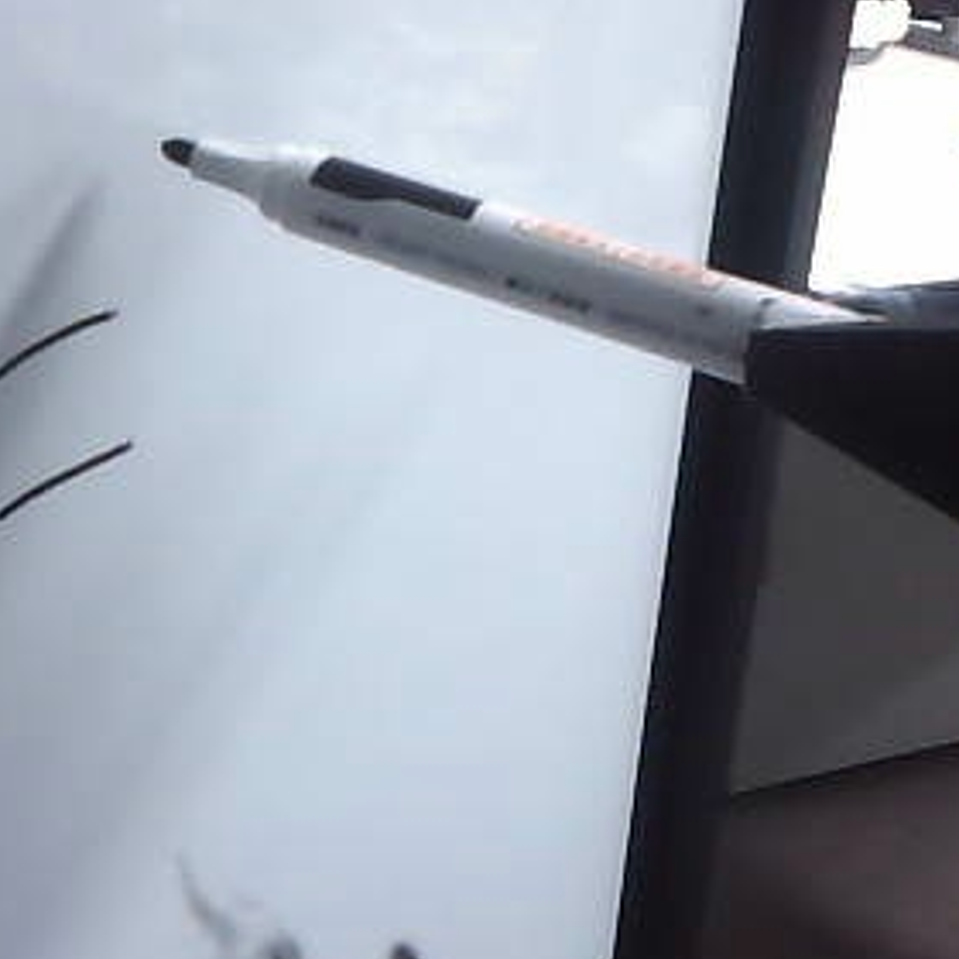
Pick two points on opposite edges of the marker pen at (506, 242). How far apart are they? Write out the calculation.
Real span ≈ 1.4 cm
Edge pixels: (491, 296), (516, 210)
Span in pixels = √((516 - 491)² + (296 - 210)²) = 90 px
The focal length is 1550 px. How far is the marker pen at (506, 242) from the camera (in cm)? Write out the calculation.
Depth = focal length × real span / span in pixels = 1550 × 1.4 / 90 = 24.1 cm
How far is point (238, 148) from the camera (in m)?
0.266
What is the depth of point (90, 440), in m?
0.292
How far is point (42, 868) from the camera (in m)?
0.319
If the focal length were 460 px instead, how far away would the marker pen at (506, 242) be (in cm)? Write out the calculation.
Depth = focal length × real span / span in pixels = 460 × 1.4 / 90 = 7.2 cm
